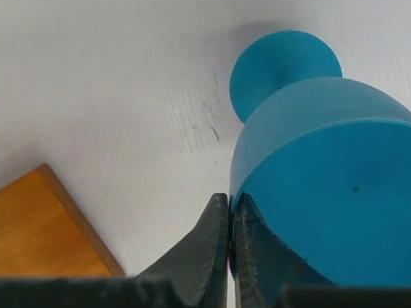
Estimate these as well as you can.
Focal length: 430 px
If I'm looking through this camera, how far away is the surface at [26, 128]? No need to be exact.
Approx. 36 cm
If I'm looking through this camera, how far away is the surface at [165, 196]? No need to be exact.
Approx. 36 cm
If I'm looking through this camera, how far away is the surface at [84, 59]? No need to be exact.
Approx. 34 cm
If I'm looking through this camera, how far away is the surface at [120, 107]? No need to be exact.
Approx. 35 cm
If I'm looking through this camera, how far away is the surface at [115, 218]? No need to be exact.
Approx. 37 cm
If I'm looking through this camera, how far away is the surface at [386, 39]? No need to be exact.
Approx. 32 cm
